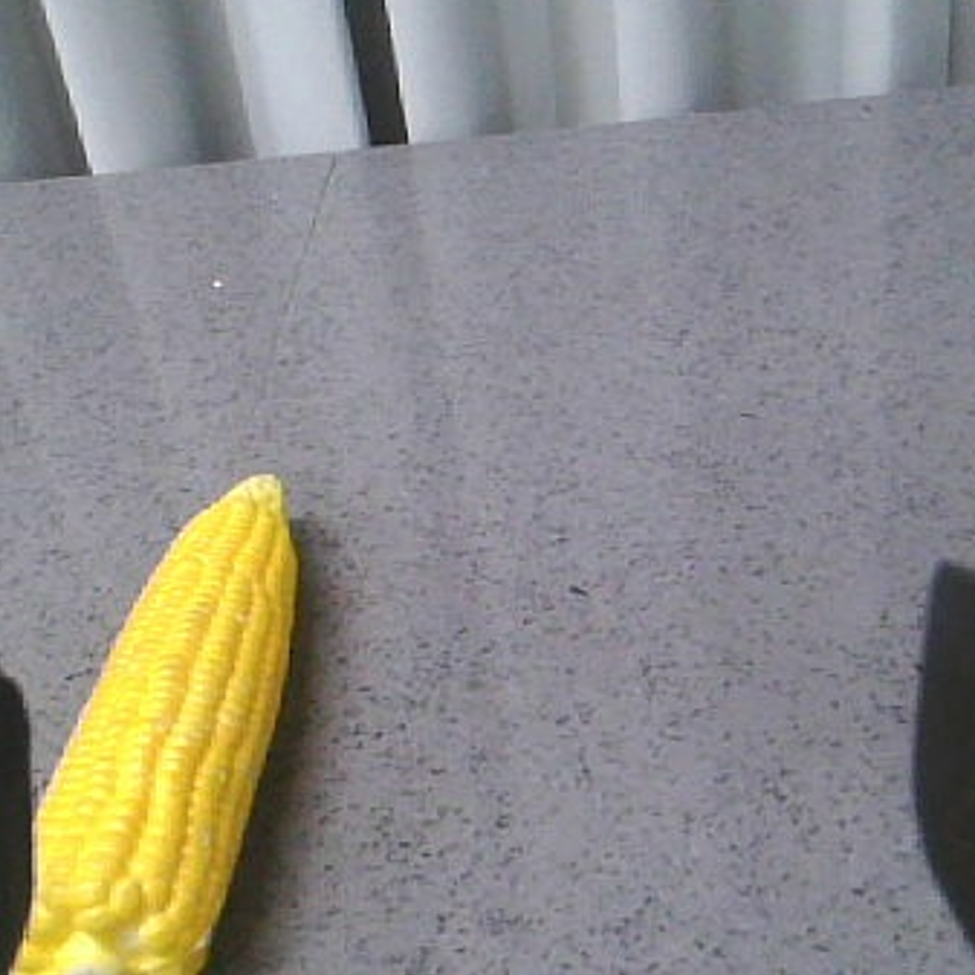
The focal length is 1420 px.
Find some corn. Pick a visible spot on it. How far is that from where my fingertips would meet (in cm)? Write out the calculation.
Where the fingertips would meet: at (490, 733), depth ≈ 11.7 cm
Corn: at (151, 788), depth ≈ 32.9 cm
Ahead = object depth − fingertip depth = 32.9 − 11.7 = 21.2 cm
Right of the fingertips ≈ -7.2 cm
Down from the fingertips ≈ 7.0 cm
Total distance = √(ahead² + right² + down²) = √(21.2² + (-7.2)² + 7.0²) = 23.5 cm
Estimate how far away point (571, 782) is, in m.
0.375
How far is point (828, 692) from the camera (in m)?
0.389
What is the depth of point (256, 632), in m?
0.386
